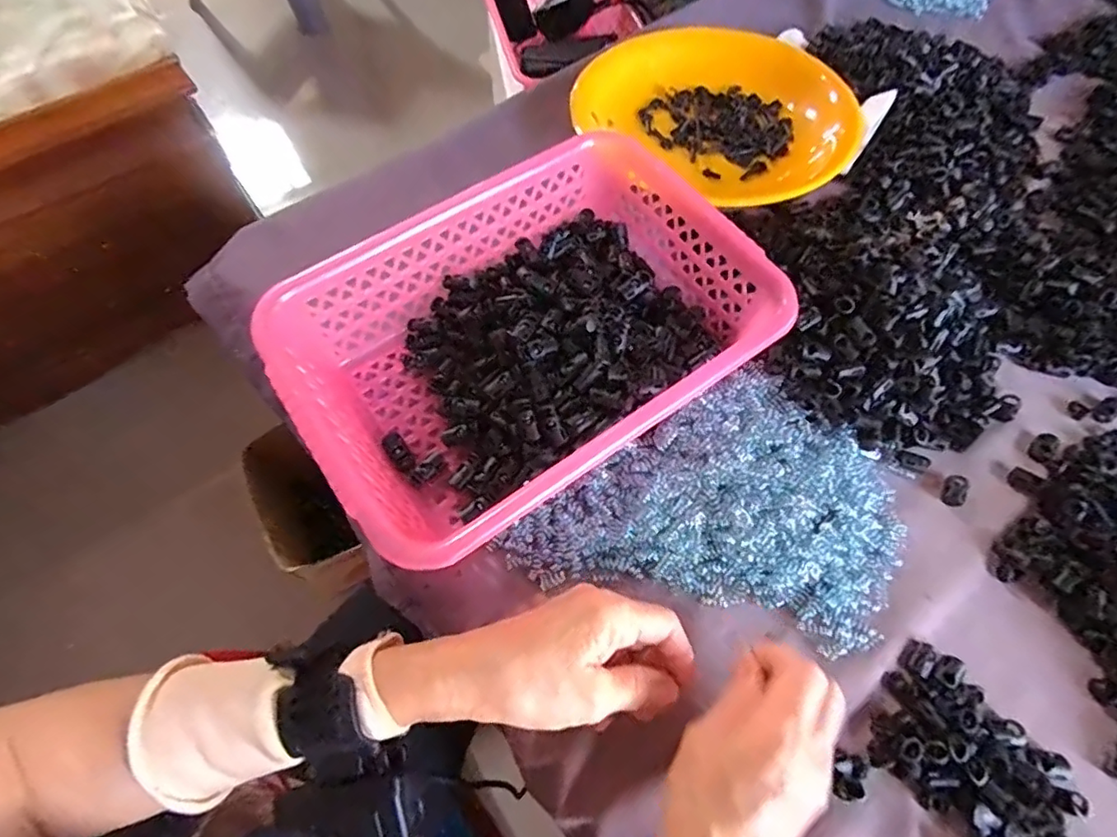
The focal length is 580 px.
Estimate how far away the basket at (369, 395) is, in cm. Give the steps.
Opposite edges: (316, 465), (702, 197)
Real size ≈ 32.2 cm
Size in the image = sqrt((702 - 316)^2 + (465 - 197)^2) = 470 px
Depth = focal length * real size / size in the image = 580 * 32.2 / 470 = 39.7 cm
